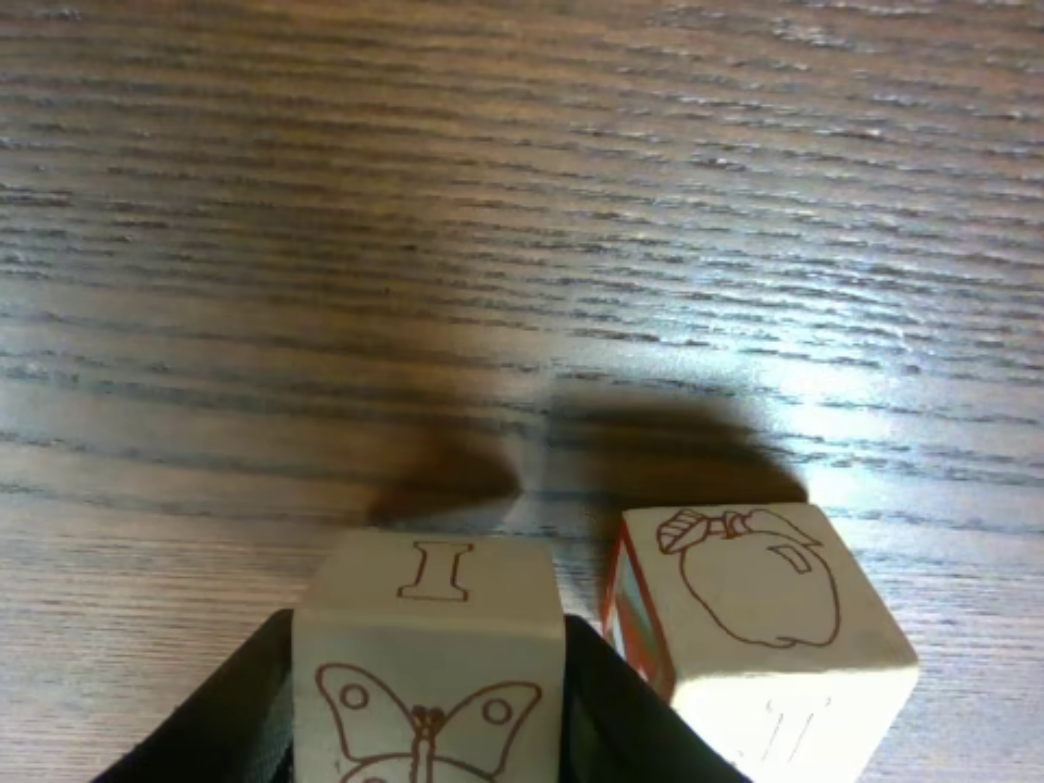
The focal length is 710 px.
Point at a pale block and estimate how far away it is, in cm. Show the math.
Position in the image: (427, 655)
Edges: (294, 656), (564, 656)
Span in pixels = 564 - 294 = 270 px
Actual span ~ 3.0 cm
Distance from the camera = focal length * actual span / span in pixels = 710 * 3.0 / 270 = 7.9 cm
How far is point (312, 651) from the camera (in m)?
0.079
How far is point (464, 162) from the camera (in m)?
0.079
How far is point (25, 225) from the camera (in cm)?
8.2
